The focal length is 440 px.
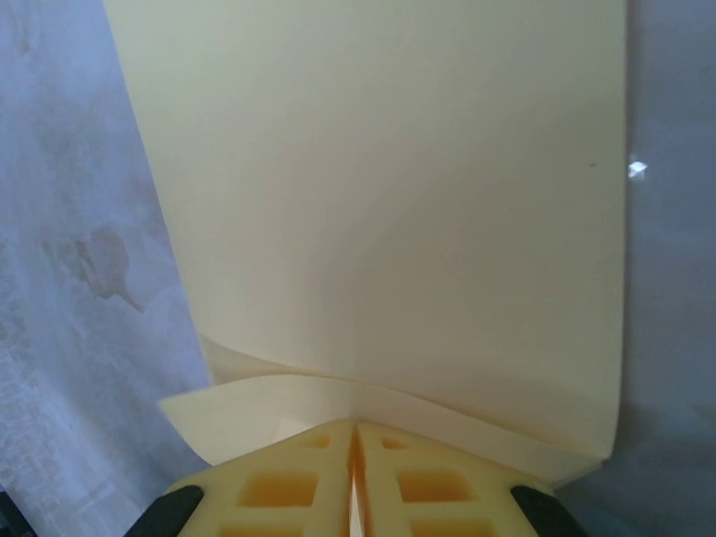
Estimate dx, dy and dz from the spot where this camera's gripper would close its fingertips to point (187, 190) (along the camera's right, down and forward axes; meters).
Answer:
(-0.043, -0.056, 0.015)

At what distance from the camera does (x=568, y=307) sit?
2.39 inches

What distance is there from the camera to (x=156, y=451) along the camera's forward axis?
0.160m

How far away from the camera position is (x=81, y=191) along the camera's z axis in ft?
0.477

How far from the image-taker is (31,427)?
0.270 meters

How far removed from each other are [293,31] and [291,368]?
69mm

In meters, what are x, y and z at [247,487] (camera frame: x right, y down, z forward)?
(-0.017, 0.032, 0.066)

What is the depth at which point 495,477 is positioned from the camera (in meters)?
0.065

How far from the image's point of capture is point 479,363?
71 mm

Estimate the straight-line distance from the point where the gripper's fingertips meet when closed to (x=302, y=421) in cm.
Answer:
1.7

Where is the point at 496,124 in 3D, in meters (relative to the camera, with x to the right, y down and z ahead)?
(0.019, -0.021, 0.061)

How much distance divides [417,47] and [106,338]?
153 mm

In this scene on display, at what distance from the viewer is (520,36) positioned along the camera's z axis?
0.056 m

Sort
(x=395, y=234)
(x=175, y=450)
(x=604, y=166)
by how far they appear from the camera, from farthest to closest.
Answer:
1. (x=175, y=450)
2. (x=395, y=234)
3. (x=604, y=166)

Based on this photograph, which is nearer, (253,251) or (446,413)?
(446,413)

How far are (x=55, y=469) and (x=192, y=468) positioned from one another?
0.178m

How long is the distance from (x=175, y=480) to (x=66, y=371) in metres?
0.088

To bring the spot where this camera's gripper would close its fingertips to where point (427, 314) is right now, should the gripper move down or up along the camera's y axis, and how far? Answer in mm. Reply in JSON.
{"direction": "up", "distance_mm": 28}

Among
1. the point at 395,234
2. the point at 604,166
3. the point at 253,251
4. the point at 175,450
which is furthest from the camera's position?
the point at 175,450

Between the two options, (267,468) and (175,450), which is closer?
(267,468)

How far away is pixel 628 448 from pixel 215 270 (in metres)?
0.092

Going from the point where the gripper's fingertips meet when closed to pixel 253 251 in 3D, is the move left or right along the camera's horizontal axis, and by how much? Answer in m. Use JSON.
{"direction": "left", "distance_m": 0.024}

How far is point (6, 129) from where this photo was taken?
0.568ft

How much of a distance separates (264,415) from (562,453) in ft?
0.234

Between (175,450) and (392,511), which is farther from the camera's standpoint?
(175,450)

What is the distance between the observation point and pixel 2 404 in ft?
1.005

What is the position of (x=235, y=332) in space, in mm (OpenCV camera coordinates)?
(-31, 15, 111)
